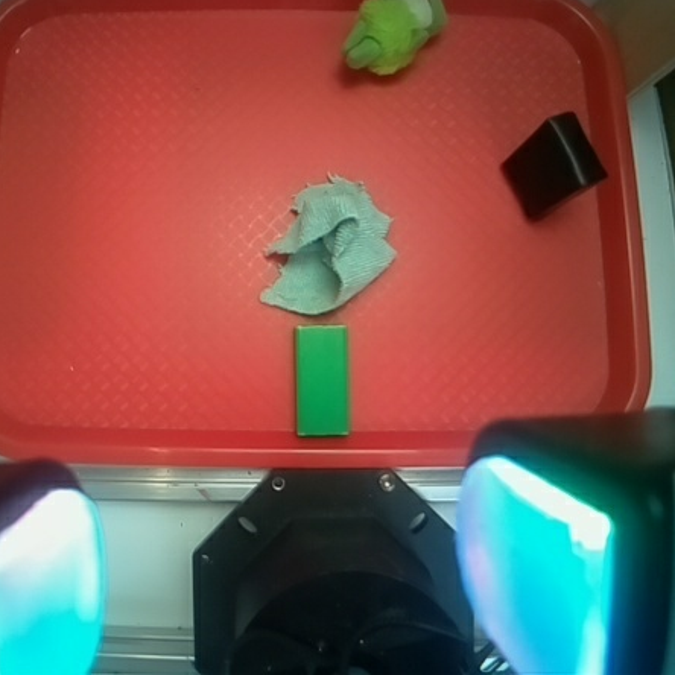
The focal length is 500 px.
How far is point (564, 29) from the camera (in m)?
0.314
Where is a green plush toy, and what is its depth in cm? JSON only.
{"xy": [396, 26], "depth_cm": 28.0}
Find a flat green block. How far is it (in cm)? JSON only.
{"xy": [323, 380], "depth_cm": 27.9}
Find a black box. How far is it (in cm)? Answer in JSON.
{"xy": [554, 166], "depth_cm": 26.6}
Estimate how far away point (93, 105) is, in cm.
30.7
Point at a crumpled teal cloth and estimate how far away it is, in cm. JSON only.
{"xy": [332, 247], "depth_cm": 27.7}
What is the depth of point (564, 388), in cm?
29.2
